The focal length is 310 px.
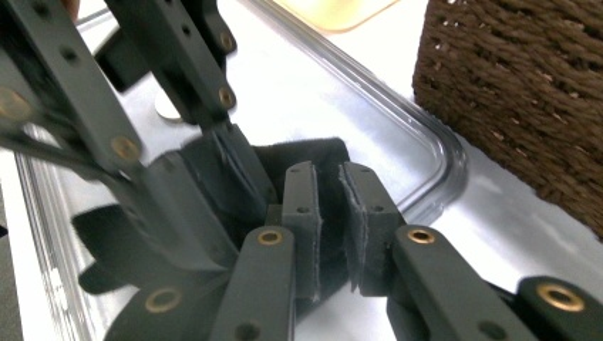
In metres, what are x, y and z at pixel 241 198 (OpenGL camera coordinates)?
(-0.019, -0.009, -0.097)

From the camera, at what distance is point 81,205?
169 millimetres

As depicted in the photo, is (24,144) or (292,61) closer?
(24,144)

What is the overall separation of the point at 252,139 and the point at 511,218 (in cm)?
13.5

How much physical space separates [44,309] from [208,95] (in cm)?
13.1

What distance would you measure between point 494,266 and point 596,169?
5.2 cm

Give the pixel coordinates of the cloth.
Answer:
(313,152)

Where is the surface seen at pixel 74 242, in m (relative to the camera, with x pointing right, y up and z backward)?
(-0.117, -0.037, -0.158)

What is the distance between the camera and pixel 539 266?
127 mm

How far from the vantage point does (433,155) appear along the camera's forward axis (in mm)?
159

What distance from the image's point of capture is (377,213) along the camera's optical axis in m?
0.068

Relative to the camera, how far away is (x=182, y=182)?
3.34 inches

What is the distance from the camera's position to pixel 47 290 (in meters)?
0.146

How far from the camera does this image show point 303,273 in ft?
0.228

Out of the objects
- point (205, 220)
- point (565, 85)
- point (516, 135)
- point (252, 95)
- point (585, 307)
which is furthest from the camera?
point (252, 95)

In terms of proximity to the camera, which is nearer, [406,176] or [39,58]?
[39,58]

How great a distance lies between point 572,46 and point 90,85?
0.144 m

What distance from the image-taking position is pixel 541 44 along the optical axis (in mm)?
109
